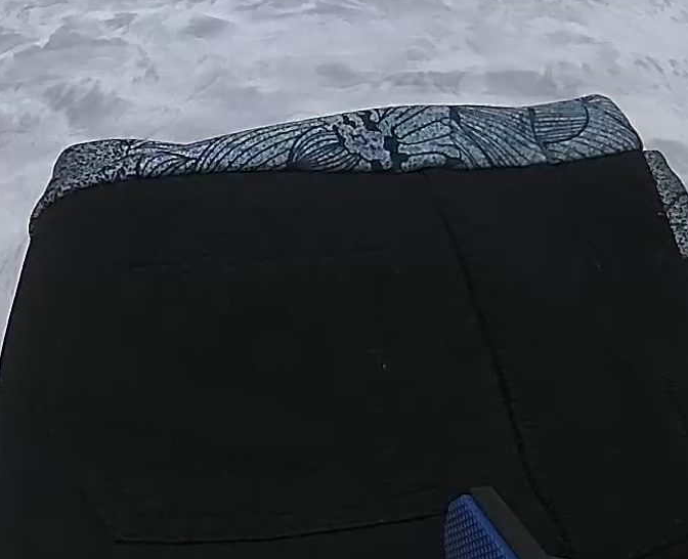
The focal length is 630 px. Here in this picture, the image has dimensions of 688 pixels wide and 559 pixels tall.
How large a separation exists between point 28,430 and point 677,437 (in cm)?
20.2

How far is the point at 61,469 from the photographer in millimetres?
159

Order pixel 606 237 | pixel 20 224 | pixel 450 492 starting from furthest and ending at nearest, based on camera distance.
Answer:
pixel 20 224, pixel 606 237, pixel 450 492

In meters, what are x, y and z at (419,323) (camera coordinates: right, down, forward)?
(0.024, 0.013, 0.200)

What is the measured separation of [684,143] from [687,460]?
238mm

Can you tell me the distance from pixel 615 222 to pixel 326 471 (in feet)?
0.486

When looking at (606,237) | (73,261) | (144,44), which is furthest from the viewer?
(144,44)

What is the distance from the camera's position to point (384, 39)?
0.381 meters

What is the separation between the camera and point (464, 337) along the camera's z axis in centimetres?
19.8

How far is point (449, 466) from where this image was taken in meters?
0.172

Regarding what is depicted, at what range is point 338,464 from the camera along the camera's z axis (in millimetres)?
170

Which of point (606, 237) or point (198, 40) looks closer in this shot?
point (606, 237)

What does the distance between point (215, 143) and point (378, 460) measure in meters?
0.130

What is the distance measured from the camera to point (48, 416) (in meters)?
0.169

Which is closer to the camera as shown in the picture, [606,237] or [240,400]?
[240,400]

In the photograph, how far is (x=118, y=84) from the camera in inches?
13.60

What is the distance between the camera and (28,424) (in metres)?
0.167

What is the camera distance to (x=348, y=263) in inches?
8.28

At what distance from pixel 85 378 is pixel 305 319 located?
2.76 inches

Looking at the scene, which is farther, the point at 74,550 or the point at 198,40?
the point at 198,40

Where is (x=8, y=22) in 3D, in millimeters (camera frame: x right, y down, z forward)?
(-232, -194, 386)

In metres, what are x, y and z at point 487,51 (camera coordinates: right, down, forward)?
(0.097, -0.142, 0.379)
